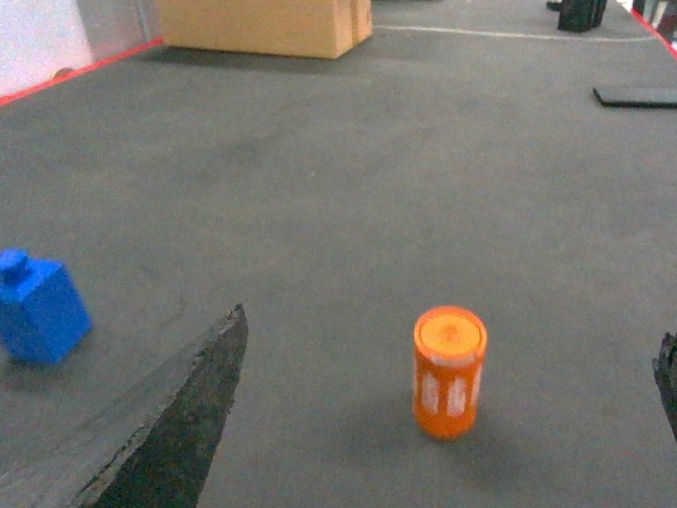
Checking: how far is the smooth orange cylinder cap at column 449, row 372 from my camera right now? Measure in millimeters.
Its depth is about 305 millimeters.
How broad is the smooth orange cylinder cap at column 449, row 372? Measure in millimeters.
Best guess: 42 millimeters.
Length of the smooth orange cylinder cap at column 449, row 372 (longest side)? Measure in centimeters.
Estimated 9.3 centimeters.
